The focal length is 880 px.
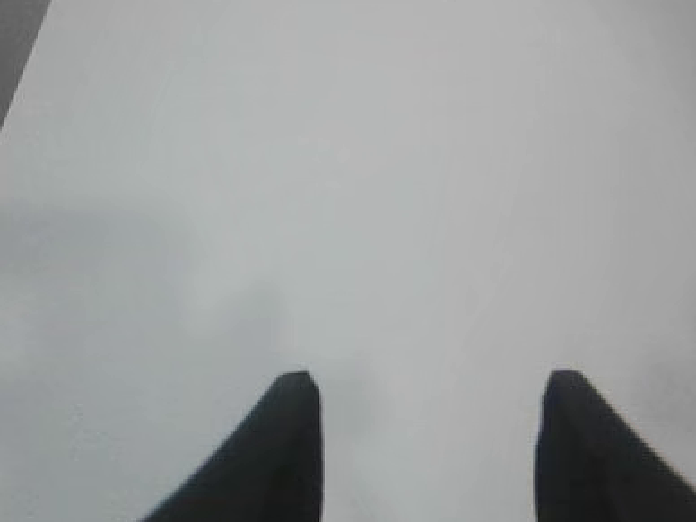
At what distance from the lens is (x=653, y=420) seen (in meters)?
0.289

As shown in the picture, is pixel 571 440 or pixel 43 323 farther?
pixel 43 323

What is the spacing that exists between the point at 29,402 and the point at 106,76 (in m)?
0.160

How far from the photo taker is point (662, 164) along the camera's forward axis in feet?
1.147

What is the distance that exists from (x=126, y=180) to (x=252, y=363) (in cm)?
10.4

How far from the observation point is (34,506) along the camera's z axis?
0.294 m

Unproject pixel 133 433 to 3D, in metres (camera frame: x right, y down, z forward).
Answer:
(-0.070, 0.057, 0.304)

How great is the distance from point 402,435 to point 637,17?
234 millimetres

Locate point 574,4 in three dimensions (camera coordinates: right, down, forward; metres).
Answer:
(0.108, -0.123, 0.410)

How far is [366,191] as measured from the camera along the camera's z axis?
13.96 inches

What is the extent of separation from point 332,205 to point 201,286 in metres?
0.060

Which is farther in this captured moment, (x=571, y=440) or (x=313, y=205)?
(x=313, y=205)

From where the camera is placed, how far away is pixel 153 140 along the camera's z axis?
1.246 ft

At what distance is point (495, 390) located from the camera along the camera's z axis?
0.987 feet

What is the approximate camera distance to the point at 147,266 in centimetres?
34.2

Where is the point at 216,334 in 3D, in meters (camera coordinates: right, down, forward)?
(-0.047, 0.026, 0.323)

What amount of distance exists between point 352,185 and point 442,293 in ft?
0.206

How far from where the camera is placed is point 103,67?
40.9 cm

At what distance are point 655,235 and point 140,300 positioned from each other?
19.5cm

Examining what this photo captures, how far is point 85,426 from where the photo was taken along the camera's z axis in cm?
30.8

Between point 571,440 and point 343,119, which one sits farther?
point 343,119
